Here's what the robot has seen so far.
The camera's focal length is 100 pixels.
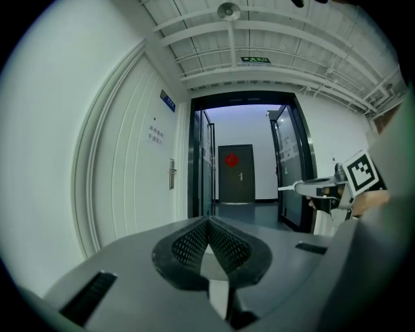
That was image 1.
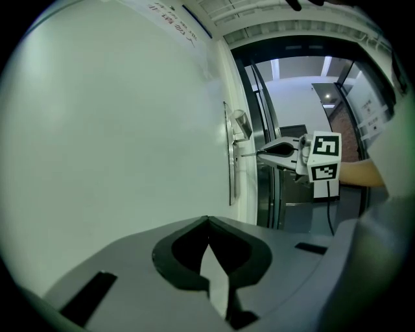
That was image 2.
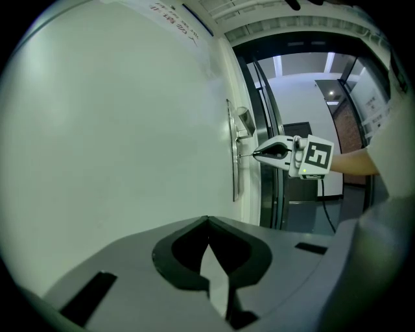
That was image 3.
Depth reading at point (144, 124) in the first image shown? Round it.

Point (144, 124) in the first image shown is at a depth of 2 ft.

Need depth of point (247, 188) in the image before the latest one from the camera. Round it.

Point (247, 188) in the image before the latest one is at a depth of 1 ft.

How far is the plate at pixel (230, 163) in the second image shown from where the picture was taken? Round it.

The plate at pixel (230, 163) in the second image shown has a depth from the camera of 1 ft.

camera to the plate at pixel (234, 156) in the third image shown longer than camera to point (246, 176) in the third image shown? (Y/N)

N

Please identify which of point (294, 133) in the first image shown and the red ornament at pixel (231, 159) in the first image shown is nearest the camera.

Between point (294, 133) in the first image shown and the red ornament at pixel (231, 159) in the first image shown, the one more in the foreground is point (294, 133) in the first image shown.

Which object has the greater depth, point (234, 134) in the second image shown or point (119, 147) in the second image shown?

Seen from the camera, of point (234, 134) in the second image shown and point (119, 147) in the second image shown the further one is point (234, 134) in the second image shown.

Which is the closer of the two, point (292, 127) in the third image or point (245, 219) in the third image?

In the depth comparison of point (292, 127) in the third image and point (245, 219) in the third image, the closer one is point (245, 219) in the third image.

